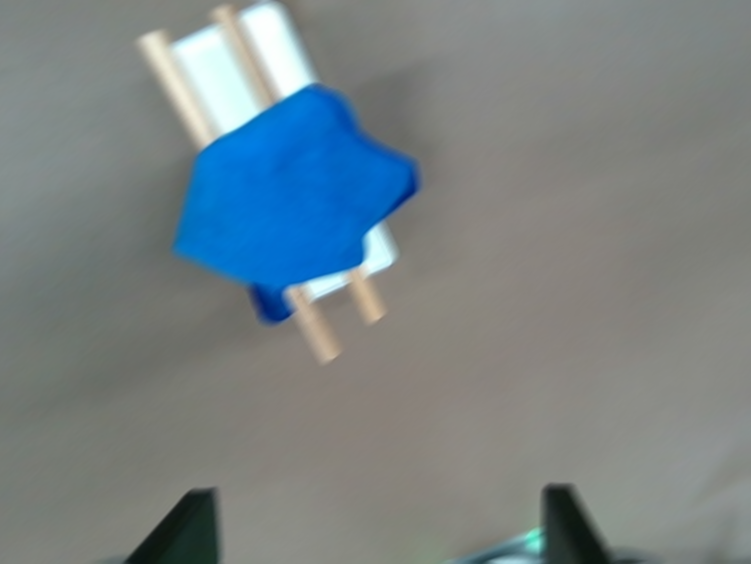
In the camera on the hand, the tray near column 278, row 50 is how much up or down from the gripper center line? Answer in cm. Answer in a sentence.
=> Shift 22.7 cm up to line up.
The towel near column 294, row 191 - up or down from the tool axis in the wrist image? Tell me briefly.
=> Up, as the camera sees it.
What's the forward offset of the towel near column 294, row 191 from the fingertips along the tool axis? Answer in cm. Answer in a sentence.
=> I'd say 20.1 cm.
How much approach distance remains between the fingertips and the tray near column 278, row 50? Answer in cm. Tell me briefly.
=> Still 28.8 cm.
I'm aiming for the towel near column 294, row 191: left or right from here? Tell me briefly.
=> Left for the towel near column 294, row 191.
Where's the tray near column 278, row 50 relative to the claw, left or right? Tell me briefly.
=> My answer: left.
